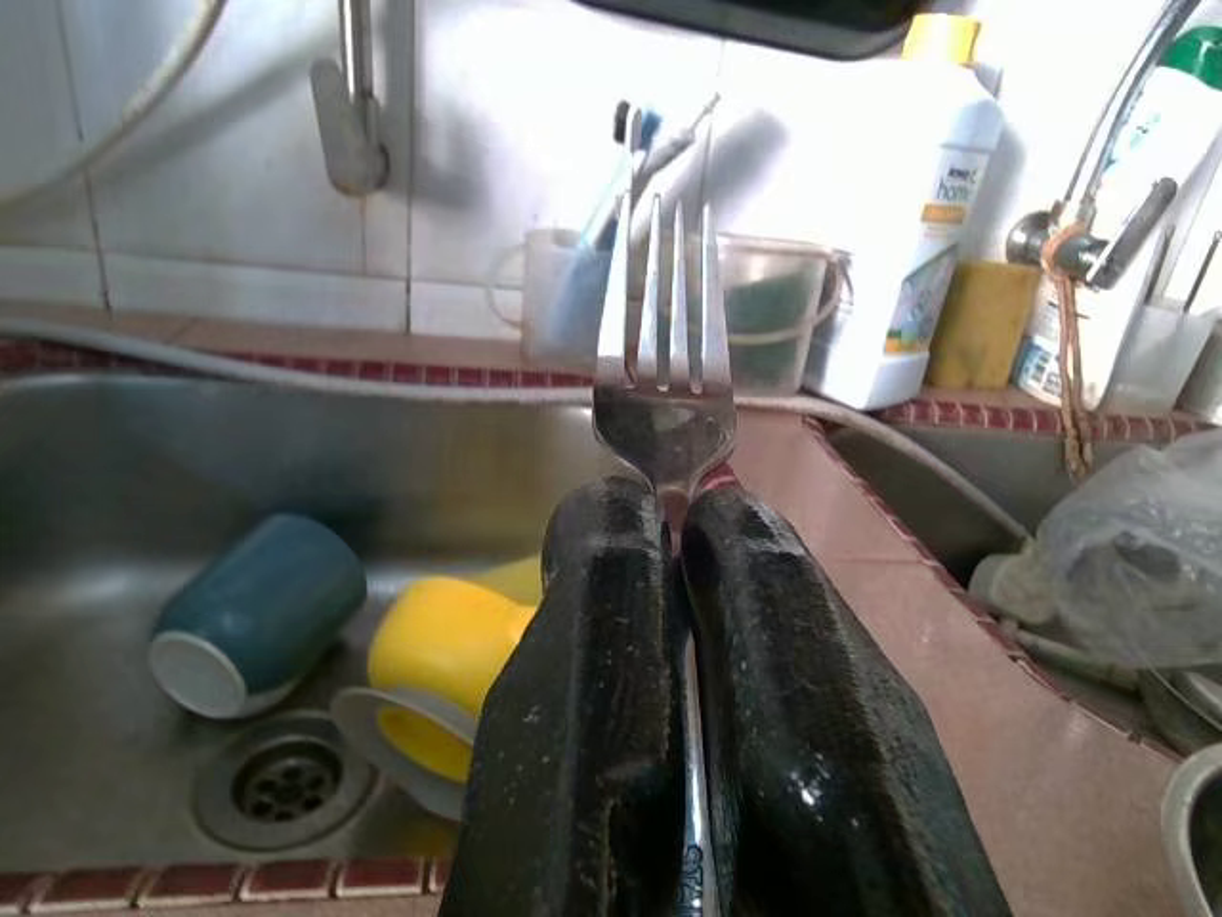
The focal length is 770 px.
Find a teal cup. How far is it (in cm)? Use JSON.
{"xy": [243, 631], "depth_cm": 37.4}
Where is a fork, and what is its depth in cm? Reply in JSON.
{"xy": [663, 411], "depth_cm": 12.9}
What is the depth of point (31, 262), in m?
0.464
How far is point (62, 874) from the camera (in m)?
0.163
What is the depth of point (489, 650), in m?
0.339
